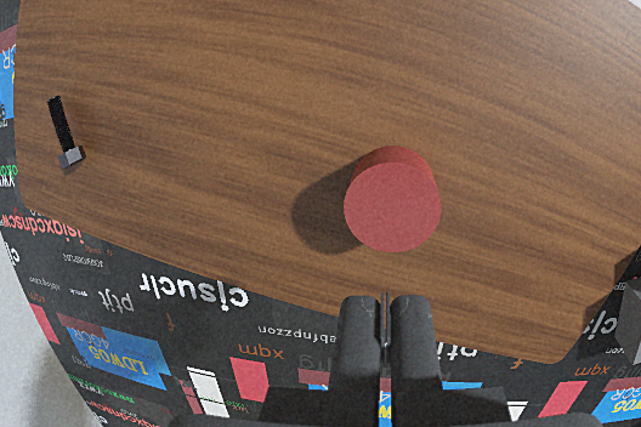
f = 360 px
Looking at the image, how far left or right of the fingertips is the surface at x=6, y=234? 40.4 cm to the left.
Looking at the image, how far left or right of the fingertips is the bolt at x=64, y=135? 22.7 cm to the left.
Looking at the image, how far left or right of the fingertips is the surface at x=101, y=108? 19.3 cm to the left.
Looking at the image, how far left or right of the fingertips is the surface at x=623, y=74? 14.1 cm to the right.
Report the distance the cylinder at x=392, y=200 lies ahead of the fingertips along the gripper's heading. 6.8 cm.
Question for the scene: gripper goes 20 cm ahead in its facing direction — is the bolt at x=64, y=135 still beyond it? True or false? False.
